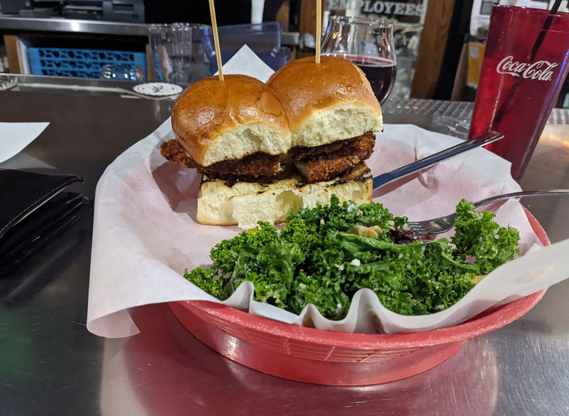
Which sits closer to the camera, the grilled bottom bun located at (275, 198) or the red plastic basket located at (336, 347), in this frame?
Answer: red plastic basket
Which sits closer to the camera, the toasted top bun located at (230, 119) or the spot at (276, 281), in this frame?
Answer: spot at (276, 281)
Which sits closer to the camera, the glass of dark red wine located at (364, 49) or the spot at (196, 341), in this frame?
Answer: spot at (196, 341)
depth of the spot at (309, 223)
I need it in cm.
Answer: 35.0
I'd like the distance from the camera to the spot at (66, 270). I need it in cm.
Answer: 37.7
I need the actual distance from the red plastic basket located at (336, 347) to the glass of dark red wine located at (364, 49), not the on-screen one. I need it in cm.
Answer: 32.4
In three-dimensional space, how far apart are the spot at (196, 341) and the toasted top bun located at (230, 119)? I need it in cm.
Answer: 14.8
